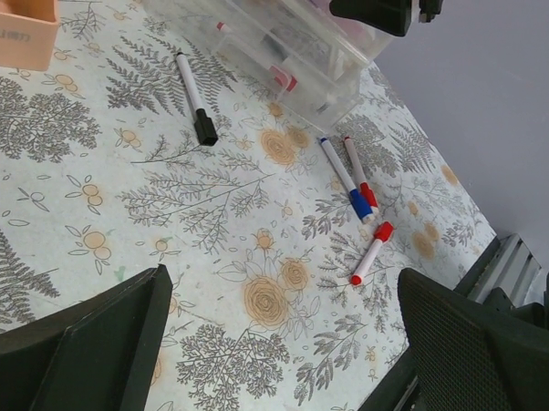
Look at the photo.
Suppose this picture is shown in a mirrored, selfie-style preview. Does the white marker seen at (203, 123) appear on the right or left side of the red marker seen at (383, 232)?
right

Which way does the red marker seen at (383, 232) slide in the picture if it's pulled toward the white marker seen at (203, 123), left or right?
left

